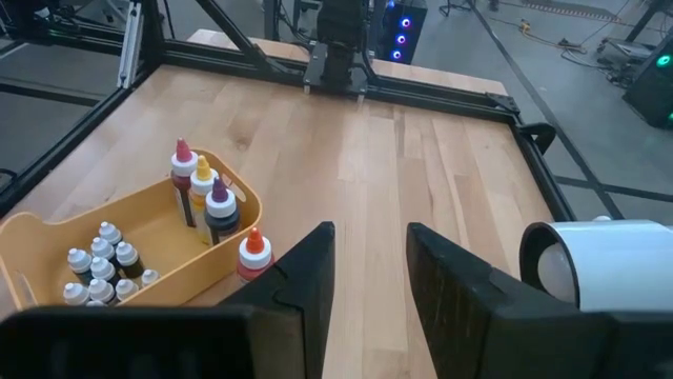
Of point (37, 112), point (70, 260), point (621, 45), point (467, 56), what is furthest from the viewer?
point (621, 45)

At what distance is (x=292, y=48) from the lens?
80.2 centimetres

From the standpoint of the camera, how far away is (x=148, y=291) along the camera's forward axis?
27.5 cm

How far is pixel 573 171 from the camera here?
83.27 inches

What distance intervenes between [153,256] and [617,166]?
276.8cm

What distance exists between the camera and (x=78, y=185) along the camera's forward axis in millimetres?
432

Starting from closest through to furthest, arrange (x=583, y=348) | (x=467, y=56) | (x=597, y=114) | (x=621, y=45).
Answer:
(x=583, y=348), (x=597, y=114), (x=467, y=56), (x=621, y=45)

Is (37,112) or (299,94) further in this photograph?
(37,112)

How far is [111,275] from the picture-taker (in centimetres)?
31.7

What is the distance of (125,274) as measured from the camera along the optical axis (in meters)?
0.337

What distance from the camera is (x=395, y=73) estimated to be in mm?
785

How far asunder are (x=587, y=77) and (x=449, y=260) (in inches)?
162.55

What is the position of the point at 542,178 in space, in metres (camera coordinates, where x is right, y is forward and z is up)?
(0.343, 0.565, 0.018)

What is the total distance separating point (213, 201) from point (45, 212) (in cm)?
24.2

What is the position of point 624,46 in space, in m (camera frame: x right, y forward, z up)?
(2.933, 3.441, 1.447)

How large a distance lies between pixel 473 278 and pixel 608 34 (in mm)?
4981

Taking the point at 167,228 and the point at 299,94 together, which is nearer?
the point at 167,228

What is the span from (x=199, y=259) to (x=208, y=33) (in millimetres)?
674

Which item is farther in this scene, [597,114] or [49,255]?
[597,114]

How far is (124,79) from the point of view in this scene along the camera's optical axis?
0.605 m

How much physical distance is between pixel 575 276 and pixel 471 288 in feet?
0.908

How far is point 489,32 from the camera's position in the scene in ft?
12.084

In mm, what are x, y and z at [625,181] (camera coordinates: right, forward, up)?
(1808, 2111, 47)
